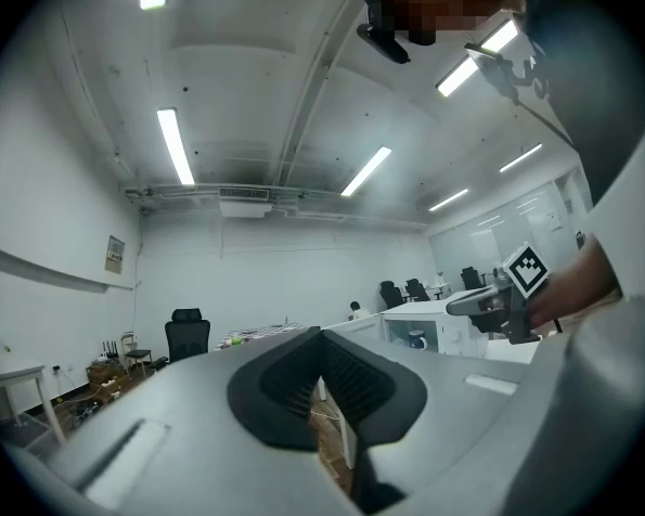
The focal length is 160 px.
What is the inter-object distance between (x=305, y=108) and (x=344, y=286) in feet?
12.088

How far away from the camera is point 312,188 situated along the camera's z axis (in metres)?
3.981

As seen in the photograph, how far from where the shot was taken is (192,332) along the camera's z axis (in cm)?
151.0

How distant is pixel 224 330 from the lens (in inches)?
109.52

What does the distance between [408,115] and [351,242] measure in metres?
3.191

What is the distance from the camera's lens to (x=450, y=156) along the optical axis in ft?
10.429

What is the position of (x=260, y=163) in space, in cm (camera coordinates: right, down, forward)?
(-115.3, -176.7, 263.8)

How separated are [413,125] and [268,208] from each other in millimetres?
3372

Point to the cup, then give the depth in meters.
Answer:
[415,343], 0.680 meters

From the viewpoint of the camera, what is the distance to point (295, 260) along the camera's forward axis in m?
3.675

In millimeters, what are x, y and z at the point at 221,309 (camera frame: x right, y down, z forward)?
(-1976, 1040, 2842)

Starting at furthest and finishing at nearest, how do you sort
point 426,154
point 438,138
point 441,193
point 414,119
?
1. point 441,193
2. point 426,154
3. point 438,138
4. point 414,119

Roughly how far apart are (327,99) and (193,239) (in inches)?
141.18

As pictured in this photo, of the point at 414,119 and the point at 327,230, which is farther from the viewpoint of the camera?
the point at 327,230

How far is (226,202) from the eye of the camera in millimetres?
2620

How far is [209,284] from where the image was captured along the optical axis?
284.5cm

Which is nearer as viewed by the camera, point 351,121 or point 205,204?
point 351,121

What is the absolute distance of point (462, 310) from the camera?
0.886 feet
